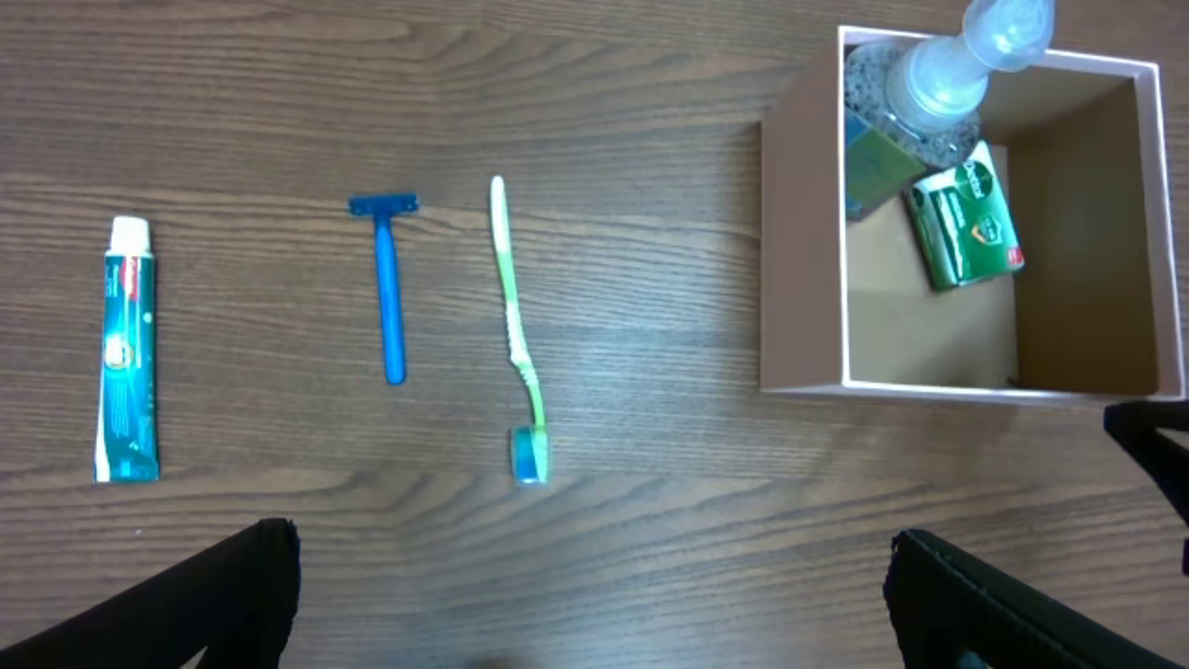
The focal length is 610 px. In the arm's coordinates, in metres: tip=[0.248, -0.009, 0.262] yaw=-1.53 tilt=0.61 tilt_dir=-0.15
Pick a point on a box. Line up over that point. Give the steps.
Box: pixel (1059, 333)
Where the gripper would land: (535, 455)
Offset right in the picture ~ 0.327 m
Offset up in the picture ~ 0.077 m
Picture right, in the arm's axes = (cos(yaw), sin(yaw)) = (cos(-1.53), sin(-1.53)) = (0.041, -0.999)
Picture up, in the arm's axes = (-sin(yaw), cos(yaw)) = (0.999, 0.041)
Move = offset right * picture right + offset up * picture up = 0.327 * (0.041, -0.999) + 0.077 * (0.999, 0.041) = (0.090, -0.324) m
New position = tip + move = (0.248, -0.009) + (0.090, -0.324) = (0.338, -0.333) m
Length of the move = sqrt(0.090**2 + (-0.324)**2) = 0.336 m
Lined up already (within 0.02 m)? 0.336 >= 0.02, so no
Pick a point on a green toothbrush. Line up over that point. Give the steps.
Green toothbrush: pixel (530, 437)
Where the gripper would land: (535, 455)
Offset right in the picture ~ -0.004 m
Offset up in the picture ~ 0.010 m
Picture right, in the arm's axes = (cos(yaw), sin(yaw)) = (cos(-1.53), sin(-1.53)) = (0.041, -0.999)
Picture up, in the arm's axes = (-sin(yaw), cos(yaw)) = (0.999, 0.041)
Move = offset right * picture right + offset up * picture up = -0.004 * (0.041, -0.999) + 0.010 * (0.999, 0.041) = (0.010, 0.004) m
New position = tip + move = (0.248, -0.009) + (0.010, 0.004) = (0.258, -0.005) m
Length of the move = sqrt(0.010**2 + 0.004**2) = 0.011 m
Lined up already (within 0.02 m)? 0.011 < 0.02, so yes
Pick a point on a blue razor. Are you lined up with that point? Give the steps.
Blue razor: pixel (381, 207)
Where the gripper would land: (535, 455)
Offset right in the picture ~ -0.096 m
Offset up in the picture ~ 0.147 m
Picture right, in the arm's axes = (cos(yaw), sin(yaw)) = (cos(-1.53), sin(-1.53)) = (0.041, -0.999)
Picture up, in the arm's axes = (-sin(yaw), cos(yaw)) = (0.999, 0.041)
Move = offset right * picture right + offset up * picture up = -0.096 * (0.041, -0.999) + 0.147 * (0.999, 0.041) = (0.143, 0.102) m
New position = tip + move = (0.248, -0.009) + (0.143, 0.102) = (0.391, 0.093) m
Length of the move = sqrt(0.143**2 + 0.102**2) = 0.176 m
Lined up (within 0.02 m)? 0.176 >= 0.02, so no
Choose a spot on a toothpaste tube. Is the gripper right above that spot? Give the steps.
Toothpaste tube: pixel (125, 439)
Where the gripper would land: (535, 455)
Offset right in the picture ~ -0.225 m
Offset up in the picture ~ 0.008 m
Picture right, in the arm's axes = (cos(yaw), sin(yaw)) = (cos(-1.53), sin(-1.53)) = (0.041, -0.999)
Picture up, in the arm's axes = (-sin(yaw), cos(yaw)) = (0.999, 0.041)
Move = offset right * picture right + offset up * picture up = -0.225 * (0.041, -0.999) + 0.008 * (0.999, 0.041) = (-0.001, 0.225) m
New position = tip + move = (0.248, -0.009) + (-0.001, 0.225) = (0.247, 0.216) m
Length of the move = sqrt((-0.001)**2 + 0.225**2) = 0.225 m
Lined up (within 0.02 m)? 0.225 >= 0.02, so no
